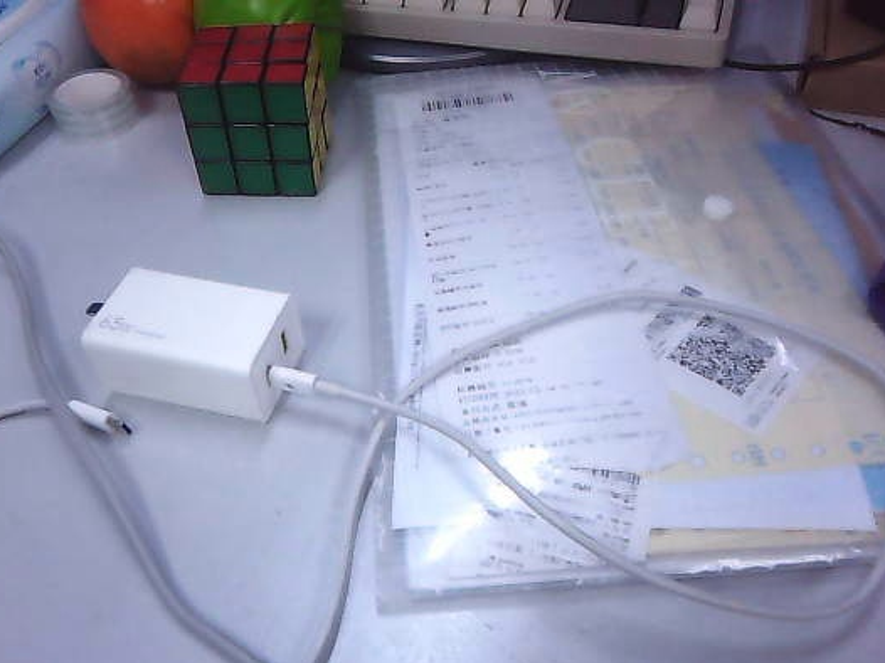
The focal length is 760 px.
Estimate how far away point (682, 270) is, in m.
0.310
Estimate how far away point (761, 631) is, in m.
0.225
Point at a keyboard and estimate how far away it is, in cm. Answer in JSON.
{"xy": [663, 32], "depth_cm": 39.2}
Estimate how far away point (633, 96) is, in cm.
39.8
